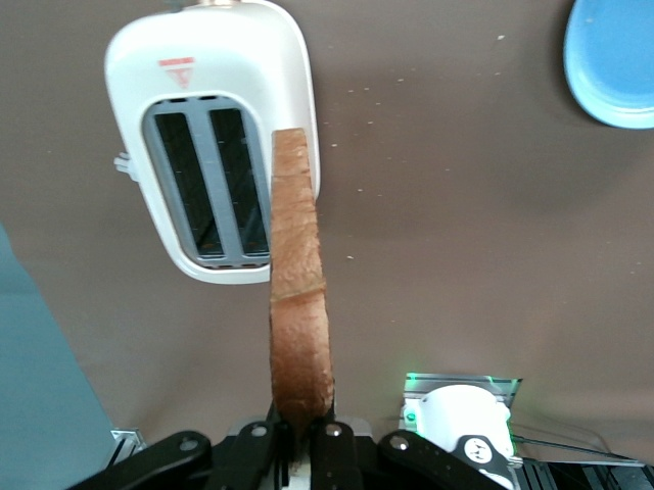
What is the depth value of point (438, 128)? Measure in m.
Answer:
Around 0.441 m.
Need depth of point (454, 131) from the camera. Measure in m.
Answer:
Around 0.442 m.
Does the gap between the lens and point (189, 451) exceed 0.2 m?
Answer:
No.
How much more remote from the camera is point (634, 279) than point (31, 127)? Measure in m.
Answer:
Around 0.086 m.
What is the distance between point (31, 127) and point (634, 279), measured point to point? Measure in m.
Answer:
Around 0.796 m.
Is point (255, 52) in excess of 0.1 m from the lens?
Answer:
Yes.
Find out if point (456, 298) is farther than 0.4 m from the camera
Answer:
Yes.
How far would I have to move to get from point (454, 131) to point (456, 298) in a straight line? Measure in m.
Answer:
Around 0.248 m.
